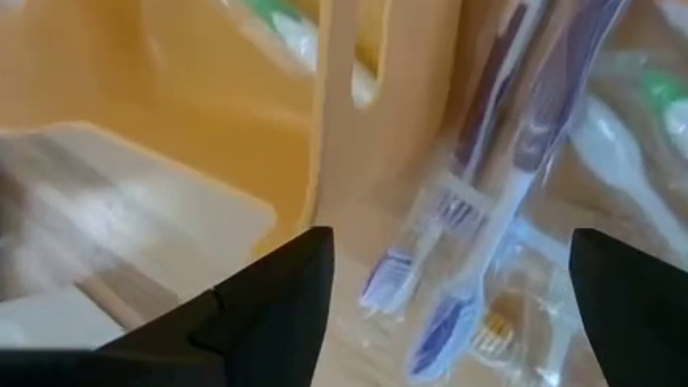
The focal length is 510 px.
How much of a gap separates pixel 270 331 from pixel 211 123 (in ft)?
0.564

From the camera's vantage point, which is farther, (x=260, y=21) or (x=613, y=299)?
(x=260, y=21)

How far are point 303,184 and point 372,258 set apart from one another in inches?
2.09

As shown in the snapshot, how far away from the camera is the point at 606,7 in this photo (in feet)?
0.372

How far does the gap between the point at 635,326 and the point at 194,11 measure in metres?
0.218

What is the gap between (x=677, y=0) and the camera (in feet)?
0.369

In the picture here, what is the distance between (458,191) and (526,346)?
0.058 metres

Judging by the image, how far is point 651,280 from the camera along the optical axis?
0.075 m

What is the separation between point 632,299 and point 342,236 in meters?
0.150

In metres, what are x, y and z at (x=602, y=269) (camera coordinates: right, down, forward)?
(0.046, 0.014, 0.087)

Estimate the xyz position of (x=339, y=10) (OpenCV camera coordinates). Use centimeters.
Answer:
(-0.1, -3.6, 9.9)

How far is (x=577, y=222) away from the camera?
0.149 m

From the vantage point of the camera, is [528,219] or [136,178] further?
[136,178]

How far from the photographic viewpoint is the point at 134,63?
256mm

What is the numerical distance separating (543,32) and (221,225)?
0.643 feet

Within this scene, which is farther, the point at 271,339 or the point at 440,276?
the point at 440,276

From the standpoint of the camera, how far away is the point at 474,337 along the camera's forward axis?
0.185m

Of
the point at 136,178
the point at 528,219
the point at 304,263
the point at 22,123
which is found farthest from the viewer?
the point at 136,178

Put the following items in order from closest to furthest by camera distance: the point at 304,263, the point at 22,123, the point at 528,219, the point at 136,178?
the point at 304,263 → the point at 528,219 → the point at 22,123 → the point at 136,178

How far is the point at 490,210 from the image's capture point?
5.51 inches

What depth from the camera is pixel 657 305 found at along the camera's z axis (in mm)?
71

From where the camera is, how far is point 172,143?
0.215 m

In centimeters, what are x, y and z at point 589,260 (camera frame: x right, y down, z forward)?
(4.6, 1.3, 9.2)
